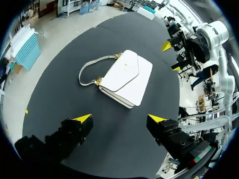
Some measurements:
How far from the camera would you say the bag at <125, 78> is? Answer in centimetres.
Seen from the camera, the bag at <125, 78> lies at a depth of 25 cm.
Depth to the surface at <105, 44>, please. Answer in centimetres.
Relative to the camera, the surface at <105, 44> sits at a depth of 35 cm.
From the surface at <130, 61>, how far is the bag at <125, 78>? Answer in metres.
The surface at <130, 61> and the bag at <125, 78> are 0.08 m apart.
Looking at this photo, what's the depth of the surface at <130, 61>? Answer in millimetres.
From the viewpoint of this photo, the surface at <130, 61> is 282 mm away.
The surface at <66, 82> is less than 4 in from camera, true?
No.
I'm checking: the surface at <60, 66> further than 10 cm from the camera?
Yes.
